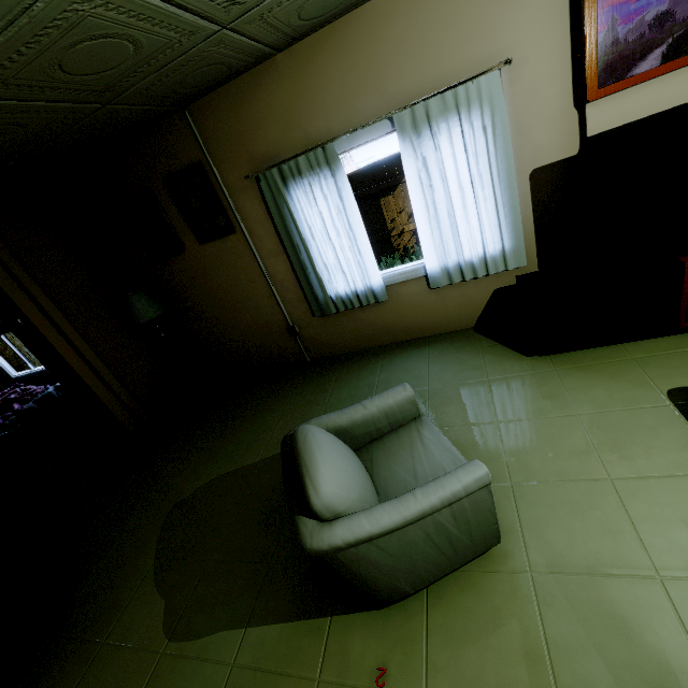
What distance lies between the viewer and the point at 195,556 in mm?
2438

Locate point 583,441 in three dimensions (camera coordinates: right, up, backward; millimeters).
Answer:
(1480, -602, -2129)

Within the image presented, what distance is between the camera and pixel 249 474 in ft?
9.66

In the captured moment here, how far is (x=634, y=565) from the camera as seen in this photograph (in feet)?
5.07

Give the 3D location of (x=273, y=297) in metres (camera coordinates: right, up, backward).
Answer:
(-0.81, 0.54, -3.94)

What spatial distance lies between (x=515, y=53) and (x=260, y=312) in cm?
323

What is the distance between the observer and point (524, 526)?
184cm

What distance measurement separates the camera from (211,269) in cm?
391

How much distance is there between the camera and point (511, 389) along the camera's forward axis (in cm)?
270

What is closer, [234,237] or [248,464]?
[248,464]

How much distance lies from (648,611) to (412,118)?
3.25 m

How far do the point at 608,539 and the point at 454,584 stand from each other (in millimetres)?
777

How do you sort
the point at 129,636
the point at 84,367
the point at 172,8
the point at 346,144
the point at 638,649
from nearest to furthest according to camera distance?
1. the point at 638,649
2. the point at 172,8
3. the point at 129,636
4. the point at 346,144
5. the point at 84,367

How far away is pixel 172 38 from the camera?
1845mm

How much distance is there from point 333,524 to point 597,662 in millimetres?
1151

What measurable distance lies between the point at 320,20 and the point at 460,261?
6.97 ft

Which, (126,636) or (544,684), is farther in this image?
(126,636)

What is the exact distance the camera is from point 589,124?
248cm

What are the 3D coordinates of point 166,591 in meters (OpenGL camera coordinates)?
(-1.18, -1.64, -2.28)

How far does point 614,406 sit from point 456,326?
1.64 metres

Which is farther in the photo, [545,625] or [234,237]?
[234,237]

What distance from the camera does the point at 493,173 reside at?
2801 mm

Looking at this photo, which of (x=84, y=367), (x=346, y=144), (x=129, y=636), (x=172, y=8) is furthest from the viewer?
(x=84, y=367)
